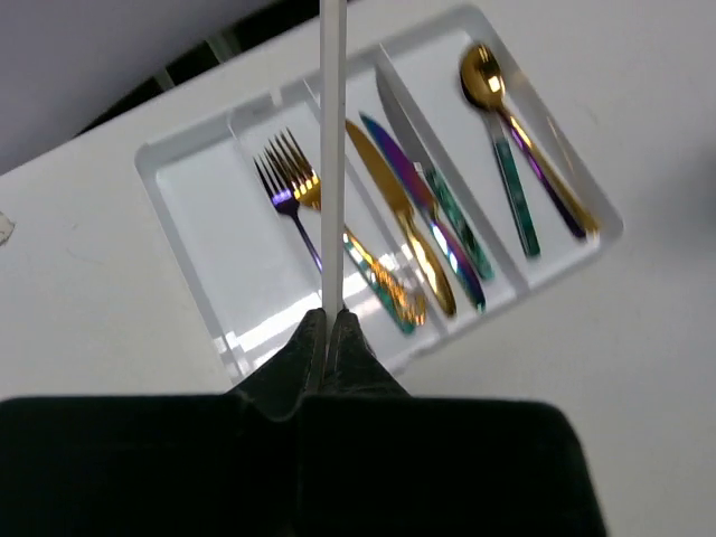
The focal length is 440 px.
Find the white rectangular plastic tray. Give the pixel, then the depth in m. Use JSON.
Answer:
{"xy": [212, 235], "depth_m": 0.404}

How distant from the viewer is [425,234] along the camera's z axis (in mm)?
403

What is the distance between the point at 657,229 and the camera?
0.411 meters

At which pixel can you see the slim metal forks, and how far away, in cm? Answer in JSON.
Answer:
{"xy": [300, 185], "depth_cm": 40.2}

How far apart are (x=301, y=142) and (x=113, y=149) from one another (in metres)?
0.182

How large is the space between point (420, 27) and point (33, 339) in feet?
1.506

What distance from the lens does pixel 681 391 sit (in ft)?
1.261

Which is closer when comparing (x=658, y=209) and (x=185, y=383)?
(x=185, y=383)

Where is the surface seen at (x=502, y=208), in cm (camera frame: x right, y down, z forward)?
(14.4, -6.0, 41.1)

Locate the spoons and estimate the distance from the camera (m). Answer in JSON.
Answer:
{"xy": [484, 73], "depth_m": 0.413}

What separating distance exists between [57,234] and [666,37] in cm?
63.6

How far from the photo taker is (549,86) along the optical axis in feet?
1.438

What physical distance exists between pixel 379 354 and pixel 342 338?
277mm

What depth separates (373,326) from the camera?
38.8cm

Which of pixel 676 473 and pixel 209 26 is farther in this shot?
pixel 209 26

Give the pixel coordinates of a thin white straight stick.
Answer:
(332, 168)

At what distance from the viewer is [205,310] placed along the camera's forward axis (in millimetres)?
393

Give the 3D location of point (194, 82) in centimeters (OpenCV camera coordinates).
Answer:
(-15.5, -19.0, 43.4)

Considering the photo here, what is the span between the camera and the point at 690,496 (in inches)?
14.50

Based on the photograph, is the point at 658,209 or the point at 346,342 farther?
the point at 658,209

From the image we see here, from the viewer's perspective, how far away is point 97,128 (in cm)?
42.6

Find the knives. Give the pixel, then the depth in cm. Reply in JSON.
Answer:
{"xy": [391, 191], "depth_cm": 40.8}
